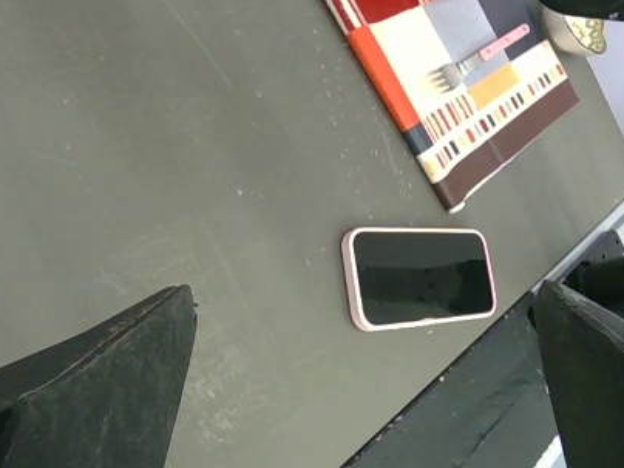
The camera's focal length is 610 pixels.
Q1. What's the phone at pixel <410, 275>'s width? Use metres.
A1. 0.075 metres

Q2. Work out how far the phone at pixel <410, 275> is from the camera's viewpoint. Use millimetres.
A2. 467 millimetres

